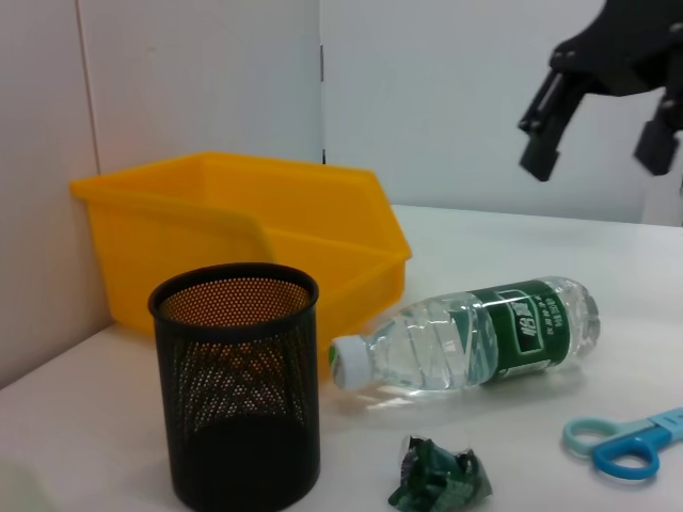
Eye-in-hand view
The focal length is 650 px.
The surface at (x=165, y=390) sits 13in from the camera.
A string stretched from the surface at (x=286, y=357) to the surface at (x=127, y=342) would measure 10in.
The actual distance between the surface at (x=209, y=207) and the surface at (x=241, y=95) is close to 12in.
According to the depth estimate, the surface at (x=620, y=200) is 31in from the camera.
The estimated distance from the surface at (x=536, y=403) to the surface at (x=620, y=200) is 18in.
